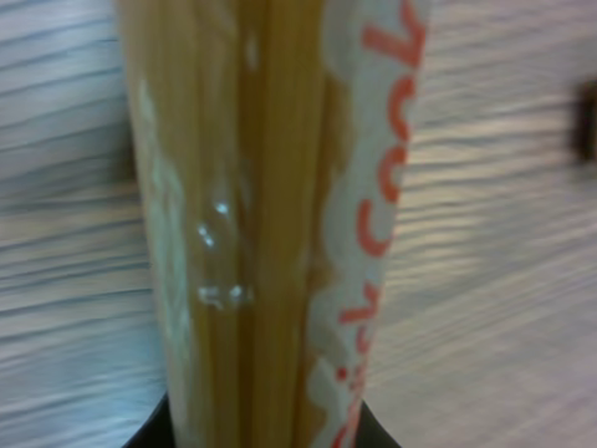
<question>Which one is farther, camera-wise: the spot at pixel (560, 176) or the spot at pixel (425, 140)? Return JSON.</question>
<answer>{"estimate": "spot at pixel (560, 176)"}</answer>
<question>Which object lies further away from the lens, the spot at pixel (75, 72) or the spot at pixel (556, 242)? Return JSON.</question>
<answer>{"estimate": "spot at pixel (556, 242)"}</answer>
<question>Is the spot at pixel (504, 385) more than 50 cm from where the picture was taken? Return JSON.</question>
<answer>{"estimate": false}</answer>
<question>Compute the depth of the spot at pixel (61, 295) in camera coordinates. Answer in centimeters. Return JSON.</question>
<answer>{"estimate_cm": 13.6}</answer>
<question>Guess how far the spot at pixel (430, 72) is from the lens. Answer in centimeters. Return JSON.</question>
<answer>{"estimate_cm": 17.2}</answer>
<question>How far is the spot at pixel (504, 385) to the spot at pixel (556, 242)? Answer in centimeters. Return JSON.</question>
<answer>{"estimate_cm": 7.8}</answer>
